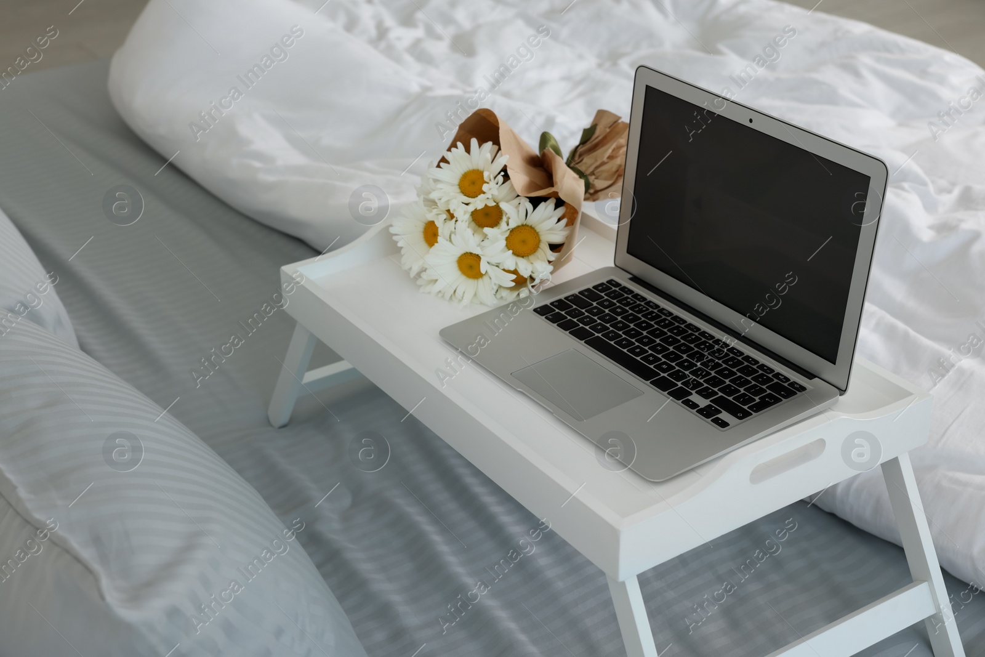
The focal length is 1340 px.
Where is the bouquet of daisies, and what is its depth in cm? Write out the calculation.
Location: (502, 209)
Edges: (410, 272), (625, 124)
Span in pixels = sqrt((625 - 410)**2 + (272 - 124)**2) = 261 px
Real span ~ 25.1 cm
Depth = focal length * real span / span in pixels = 1340 * 25.1 / 261 = 128.9 cm
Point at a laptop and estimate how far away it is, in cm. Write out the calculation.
Location: (700, 287)
Edges: (574, 425), (835, 142)
Span in pixels = sqrt((835 - 574)**2 + (425 - 142)**2) = 385 px
Real span ~ 33.3 cm
Depth = focal length * real span / span in pixels = 1340 * 33.3 / 385 = 115.9 cm
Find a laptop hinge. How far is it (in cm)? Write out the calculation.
Location: (724, 328)
Edges: (630, 277), (817, 377)
Span in pixels = sqrt((817 - 630)**2 + (377 - 277)**2) = 212 px
Real span ~ 18.9 cm
Depth = focal length * real span / span in pixels = 1340 * 18.9 / 212 = 119.5 cm
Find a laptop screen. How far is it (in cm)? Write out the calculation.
Location: (747, 221)
Edges: (640, 126), (845, 305)
Span in pixels = sqrt((845 - 640)**2 + (305 - 126)**2) = 272 px
Real span ~ 23.6 cm
Depth = focal length * real span / span in pixels = 1340 * 23.6 / 272 = 116.3 cm
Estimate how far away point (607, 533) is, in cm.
100.3
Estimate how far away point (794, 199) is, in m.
1.112
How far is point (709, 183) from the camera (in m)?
1.187
